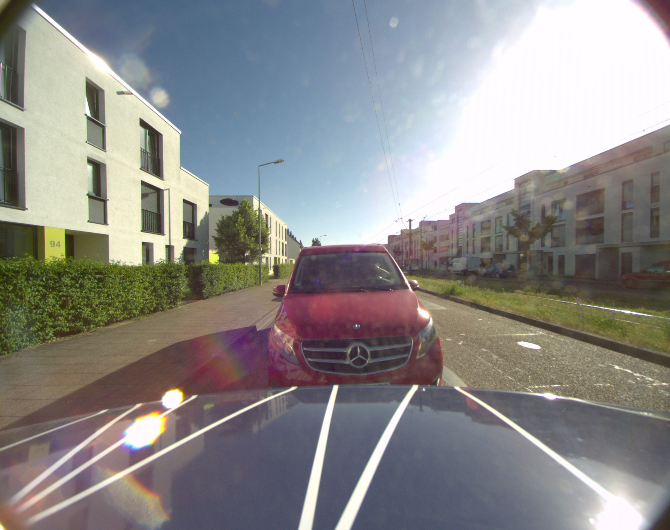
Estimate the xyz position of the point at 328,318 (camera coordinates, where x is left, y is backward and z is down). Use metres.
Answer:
(0.08, -2.51, 0.54)

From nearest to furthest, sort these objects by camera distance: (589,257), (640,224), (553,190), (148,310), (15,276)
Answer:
(15,276) < (148,310) < (640,224) < (589,257) < (553,190)

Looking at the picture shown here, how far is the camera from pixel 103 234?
901 centimetres

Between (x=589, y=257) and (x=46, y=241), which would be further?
(x=589, y=257)

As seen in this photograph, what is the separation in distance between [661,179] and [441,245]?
132ft

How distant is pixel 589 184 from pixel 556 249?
703cm

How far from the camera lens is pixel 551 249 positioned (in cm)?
2732

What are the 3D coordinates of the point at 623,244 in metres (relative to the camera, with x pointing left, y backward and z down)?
(-21.93, -17.95, -1.74)

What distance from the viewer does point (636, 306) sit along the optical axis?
8.66 metres

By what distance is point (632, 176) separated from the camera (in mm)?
19986

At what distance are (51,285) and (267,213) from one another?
28452 mm

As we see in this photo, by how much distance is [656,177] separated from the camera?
1857 cm

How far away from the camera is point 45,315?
13.9 ft

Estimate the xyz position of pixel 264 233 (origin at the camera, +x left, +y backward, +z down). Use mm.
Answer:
(5448, -17875, -2557)

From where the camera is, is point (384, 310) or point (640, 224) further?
point (640, 224)

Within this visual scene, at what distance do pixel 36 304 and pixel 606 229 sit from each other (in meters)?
35.4

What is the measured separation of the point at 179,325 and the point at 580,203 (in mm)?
35695

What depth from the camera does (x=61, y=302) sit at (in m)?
4.47

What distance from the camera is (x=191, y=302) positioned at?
9.76 metres

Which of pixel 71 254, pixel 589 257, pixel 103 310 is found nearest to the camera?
pixel 103 310

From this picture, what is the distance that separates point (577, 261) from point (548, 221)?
696 centimetres

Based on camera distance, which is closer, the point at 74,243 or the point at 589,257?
the point at 74,243

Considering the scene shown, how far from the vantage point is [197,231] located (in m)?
15.2
